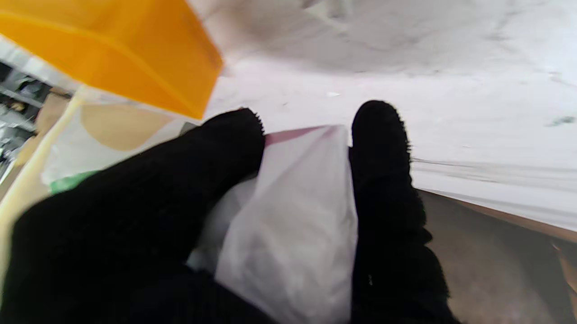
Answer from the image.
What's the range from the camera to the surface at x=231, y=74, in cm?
25.4 centimeters

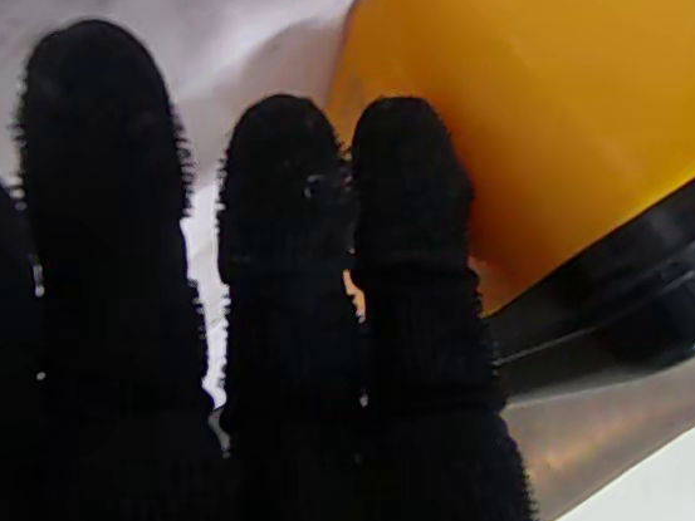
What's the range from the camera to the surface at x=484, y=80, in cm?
11.5 centimeters

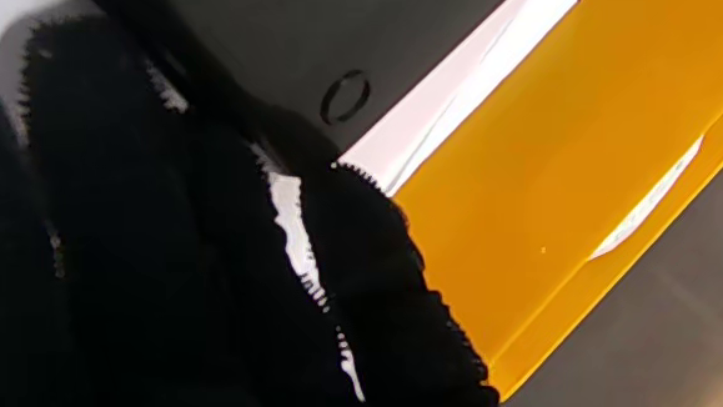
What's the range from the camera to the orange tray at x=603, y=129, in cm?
20.6 centimeters

